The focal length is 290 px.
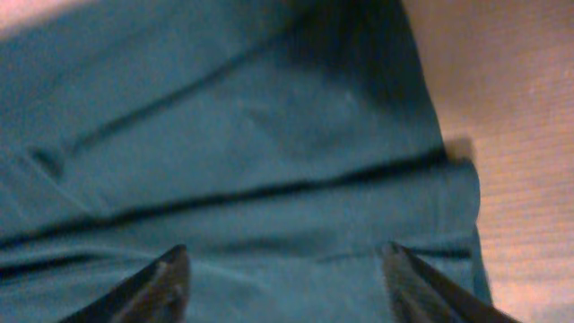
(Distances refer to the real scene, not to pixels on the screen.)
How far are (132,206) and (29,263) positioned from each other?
110mm

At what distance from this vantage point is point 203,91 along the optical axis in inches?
6.60

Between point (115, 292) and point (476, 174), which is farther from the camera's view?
point (476, 174)

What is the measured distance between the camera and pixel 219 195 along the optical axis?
18.3 cm

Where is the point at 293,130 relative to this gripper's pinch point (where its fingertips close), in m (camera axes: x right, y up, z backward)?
(0.005, 0.052, -0.070)

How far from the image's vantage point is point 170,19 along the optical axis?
15.9 cm

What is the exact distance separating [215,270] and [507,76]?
20.3 cm

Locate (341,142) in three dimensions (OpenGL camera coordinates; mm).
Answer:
(32, 10, -162)

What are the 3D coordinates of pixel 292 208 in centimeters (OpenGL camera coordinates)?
(0.5, -2.9, -17.7)

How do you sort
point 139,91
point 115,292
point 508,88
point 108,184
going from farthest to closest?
1. point 108,184
2. point 139,91
3. point 508,88
4. point 115,292

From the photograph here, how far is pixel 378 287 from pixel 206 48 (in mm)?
176

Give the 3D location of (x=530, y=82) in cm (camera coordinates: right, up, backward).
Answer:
(12.0, 3.8, -14.1)

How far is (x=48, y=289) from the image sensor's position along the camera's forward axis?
227mm

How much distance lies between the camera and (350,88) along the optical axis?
155 mm

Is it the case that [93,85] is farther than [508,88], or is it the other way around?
[93,85]

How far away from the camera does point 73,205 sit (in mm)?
203

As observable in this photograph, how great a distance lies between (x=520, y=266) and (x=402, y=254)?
5.17 inches

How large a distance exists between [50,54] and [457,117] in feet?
0.780

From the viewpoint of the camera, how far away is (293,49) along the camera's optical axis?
154 millimetres

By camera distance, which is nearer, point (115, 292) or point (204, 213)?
point (115, 292)

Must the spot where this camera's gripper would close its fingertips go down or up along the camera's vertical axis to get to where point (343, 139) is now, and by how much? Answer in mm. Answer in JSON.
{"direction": "up", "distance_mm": 46}

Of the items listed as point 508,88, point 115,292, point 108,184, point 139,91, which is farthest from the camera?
point 108,184

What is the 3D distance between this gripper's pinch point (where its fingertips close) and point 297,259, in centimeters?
9.6

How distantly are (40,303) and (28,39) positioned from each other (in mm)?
202

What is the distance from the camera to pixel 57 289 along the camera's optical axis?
8.90 inches

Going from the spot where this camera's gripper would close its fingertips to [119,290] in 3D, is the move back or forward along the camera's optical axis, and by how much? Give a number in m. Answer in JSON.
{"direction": "back", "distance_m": 0.030}

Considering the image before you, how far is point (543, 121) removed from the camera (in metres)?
0.144
